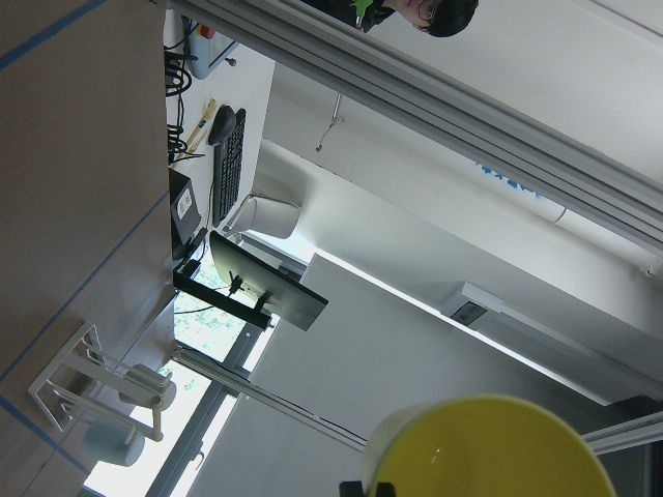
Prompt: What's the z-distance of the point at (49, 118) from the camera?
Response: roughly 0.474 m

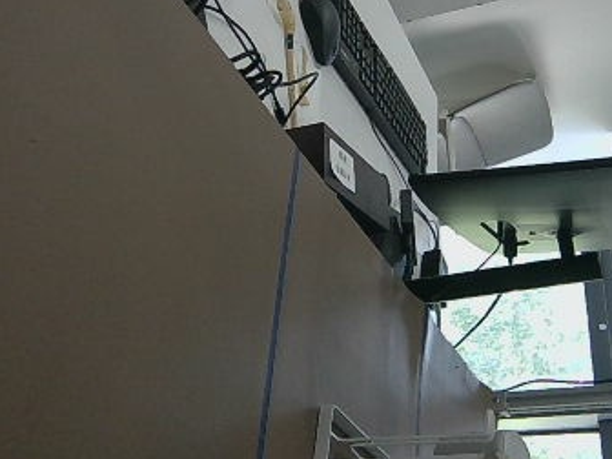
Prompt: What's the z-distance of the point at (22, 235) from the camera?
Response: roughly 0.496 m

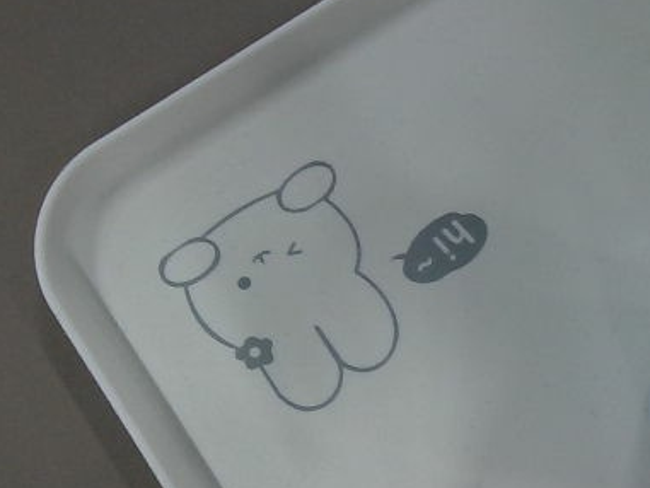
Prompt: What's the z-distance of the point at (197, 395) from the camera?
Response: roughly 0.226 m

